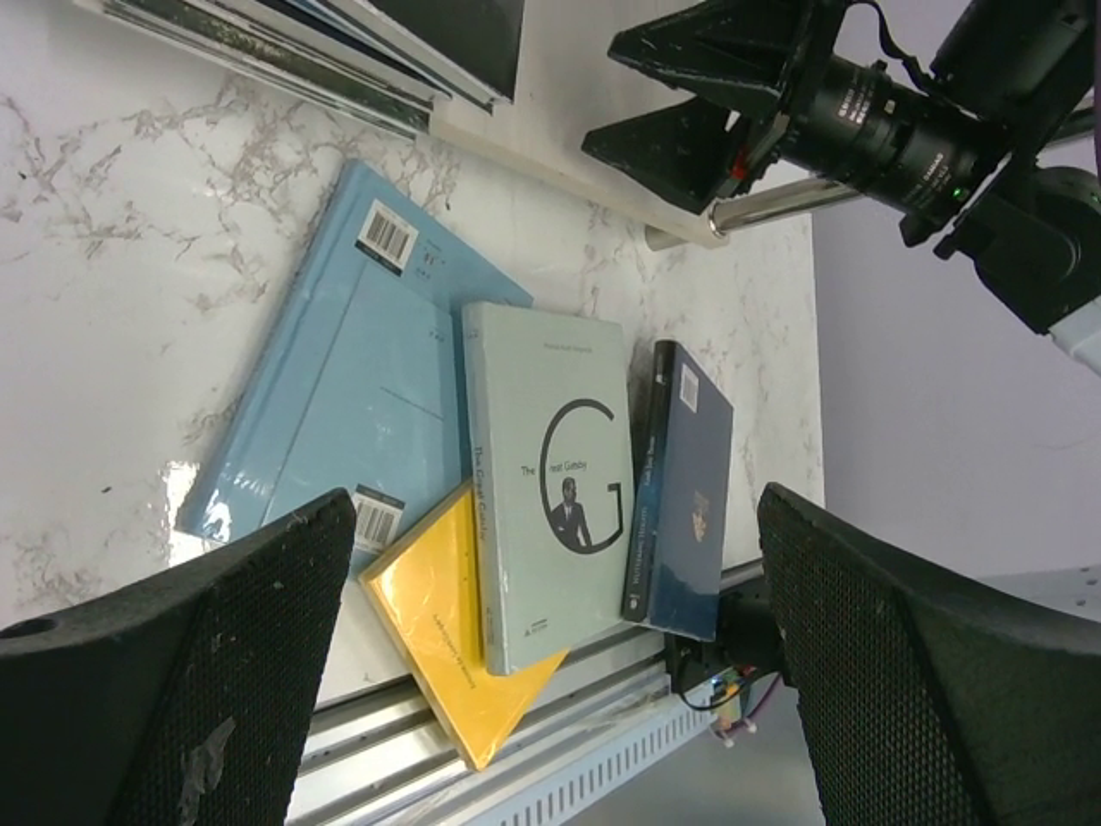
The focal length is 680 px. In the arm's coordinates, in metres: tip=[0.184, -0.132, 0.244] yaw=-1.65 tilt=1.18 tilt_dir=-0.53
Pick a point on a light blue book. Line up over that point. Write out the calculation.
Light blue book: pixel (353, 403)
Where the gripper would land: (196, 494)
Offset right in the picture ≈ 0.074 m
Offset up in the picture ≈ 0.048 m
Picture right, in the arm's axes = (cos(yaw), sin(yaw)) = (cos(-1.65), sin(-1.65)) = (-0.079, -0.997)
Picture up, in the arm's axes = (-sin(yaw), cos(yaw)) = (0.997, -0.079)
Move = offset right × picture right + offset up × picture up = 0.074 × (-0.079, -0.997) + 0.048 × (0.997, -0.079) = (0.042, -0.078) m
Goal = tip + move = (0.184, -0.132) + (0.042, -0.078) = (0.226, -0.210) m
Distance to move = √(0.042² + (-0.078)²) = 0.089 m
Already lined up (within 0.02 m)? 0.089 ≥ 0.02, so no
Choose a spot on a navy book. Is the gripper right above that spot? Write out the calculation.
Navy book: pixel (678, 532)
Where the gripper would land: (196, 494)
Offset right in the picture ≈ 0.336 m
Offset up in the picture ≈ -0.032 m
Picture right, in the arm's axes = (cos(yaw), sin(yaw)) = (cos(-1.65), sin(-1.65)) = (-0.079, -0.997)
Picture up, in the arm's axes = (-sin(yaw), cos(yaw)) = (0.997, -0.079)
Move = offset right × picture right + offset up × picture up = 0.336 × (-0.079, -0.997) + (-0.032) × (0.997, -0.079) = (-0.058, -0.332) m
Goal = tip + move = (0.184, -0.132) + (-0.058, -0.332) = (0.126, -0.464) m
Distance to move = √((-0.058)² + (-0.332)²) = 0.337 m
Lined up (within 0.02 m)? 0.337 ≥ 0.02, so no
